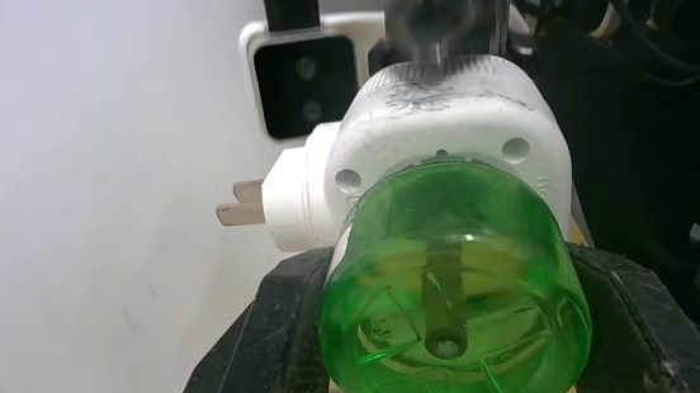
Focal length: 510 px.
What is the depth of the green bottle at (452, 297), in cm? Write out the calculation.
True span ≈ 3.7 cm
Endpoints: (324, 297), (582, 297)
Span in the image = 582 − 324 = 258 px
Distance from the camera = focal length × true span ÷ span in the image = 510 × 3.7 ÷ 258 = 7.3 cm
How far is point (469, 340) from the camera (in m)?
0.08
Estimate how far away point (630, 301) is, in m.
0.07
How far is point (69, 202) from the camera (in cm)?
33.3
